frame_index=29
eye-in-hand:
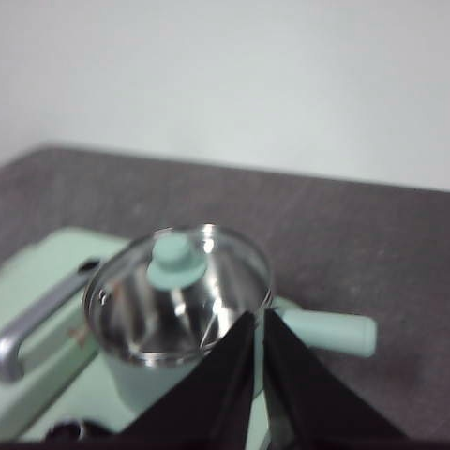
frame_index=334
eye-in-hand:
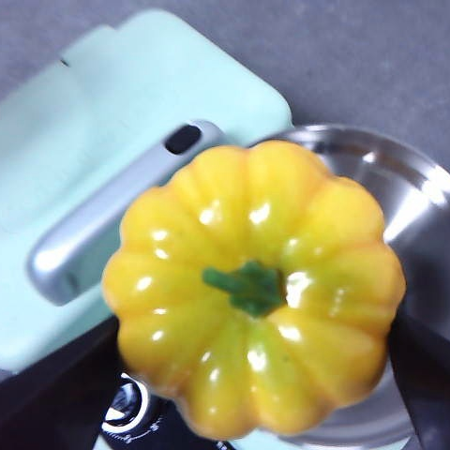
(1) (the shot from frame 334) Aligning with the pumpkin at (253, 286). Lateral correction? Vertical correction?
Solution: Left by 0.2 cm and up by 2.2 cm
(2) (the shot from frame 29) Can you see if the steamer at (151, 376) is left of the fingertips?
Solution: Yes
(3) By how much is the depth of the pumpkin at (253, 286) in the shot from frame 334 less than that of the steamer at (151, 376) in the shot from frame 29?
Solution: 20.9 cm
